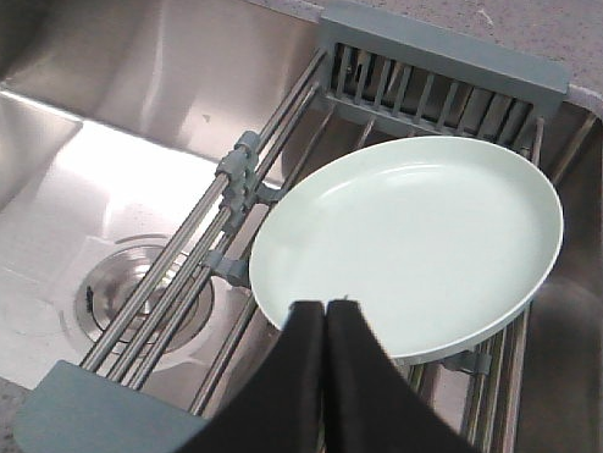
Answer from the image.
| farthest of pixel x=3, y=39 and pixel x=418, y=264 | Pixel x=3, y=39 |
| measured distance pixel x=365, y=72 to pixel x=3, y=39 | 37.1 centimetres |
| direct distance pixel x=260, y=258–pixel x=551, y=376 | 17.1 centimetres |
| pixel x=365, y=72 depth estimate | 48.2 centimetres |
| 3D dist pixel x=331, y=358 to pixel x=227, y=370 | 28.5 centimetres |
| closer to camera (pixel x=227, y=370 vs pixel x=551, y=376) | Pixel x=551, y=376 |
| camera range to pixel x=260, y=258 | 36.8 centimetres |
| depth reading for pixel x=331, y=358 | 9.5 centimetres |
